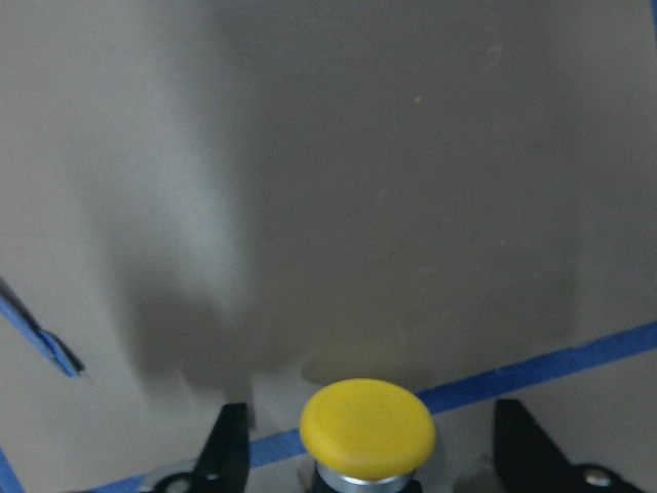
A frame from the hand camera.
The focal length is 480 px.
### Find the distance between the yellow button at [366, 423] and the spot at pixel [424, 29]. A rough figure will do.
112 mm

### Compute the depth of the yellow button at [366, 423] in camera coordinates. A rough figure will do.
134 mm

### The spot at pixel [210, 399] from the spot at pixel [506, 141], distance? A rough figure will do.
123 mm

